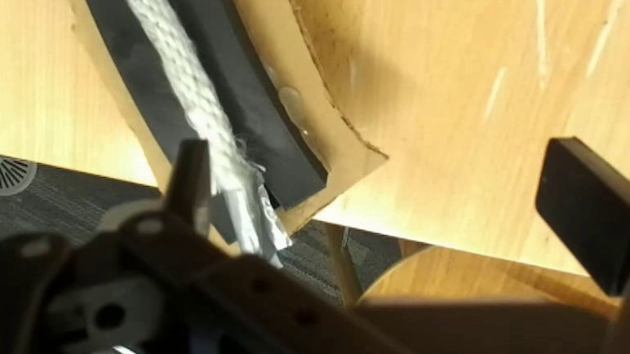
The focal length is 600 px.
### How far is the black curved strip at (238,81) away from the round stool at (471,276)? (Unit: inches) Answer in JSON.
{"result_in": 12.4}

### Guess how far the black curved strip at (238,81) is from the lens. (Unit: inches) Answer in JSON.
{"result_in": 11.3}

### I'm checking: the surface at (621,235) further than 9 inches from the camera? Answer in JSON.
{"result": false}

